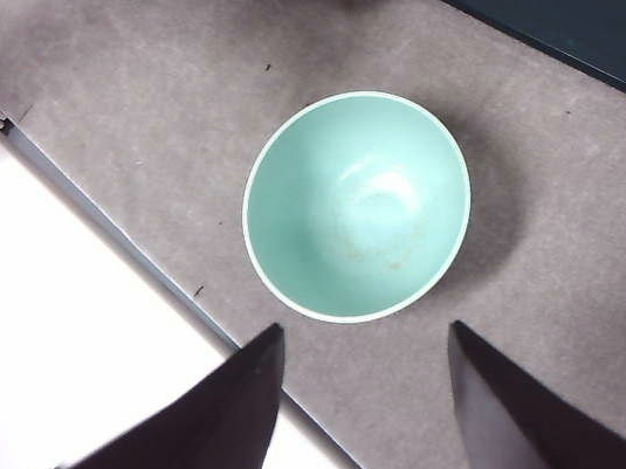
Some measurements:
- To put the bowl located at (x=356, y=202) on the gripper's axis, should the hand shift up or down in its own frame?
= down
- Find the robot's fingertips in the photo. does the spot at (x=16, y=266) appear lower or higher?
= higher
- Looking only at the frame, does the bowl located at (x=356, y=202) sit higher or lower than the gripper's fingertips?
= higher
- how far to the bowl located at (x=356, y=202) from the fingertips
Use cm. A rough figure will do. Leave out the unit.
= 20
